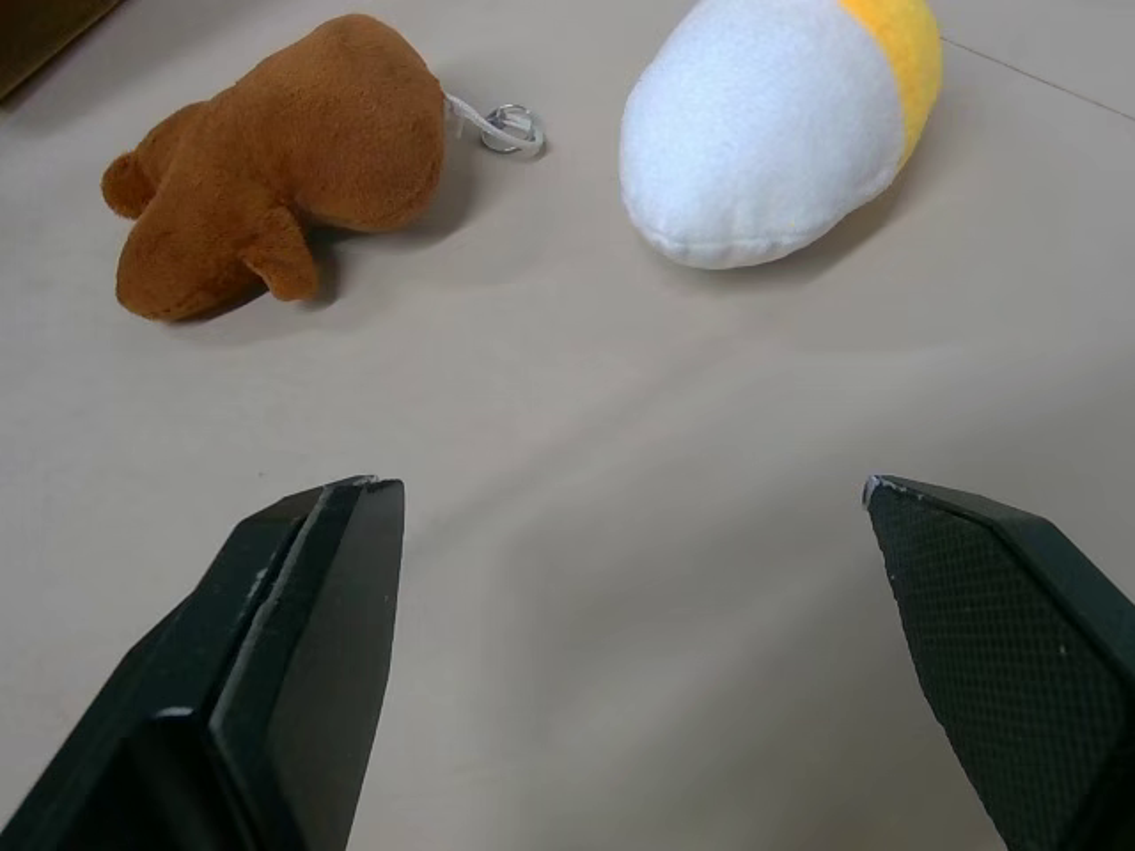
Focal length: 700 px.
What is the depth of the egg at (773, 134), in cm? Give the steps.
Actual span ≈ 6.8 cm
Edge pixels: (619, 134), (921, 134)
Span in the image = 921 - 619 = 302 px
Distance = focal length · actual span / span in the image = 700 · 6.8 / 302 = 15.8 cm
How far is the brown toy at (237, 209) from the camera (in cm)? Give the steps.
Actual span ≈ 10.7 cm
Edge pixels: (115, 290), (437, 79)
Span in the image = √((437 - 115)² + (290 - 79)²) = 385 px
Distance = focal length · actual span / span in the image = 700 · 10.7 / 385 = 19.5 cm
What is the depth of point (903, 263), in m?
0.17
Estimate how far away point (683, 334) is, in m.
0.17
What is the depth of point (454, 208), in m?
0.21
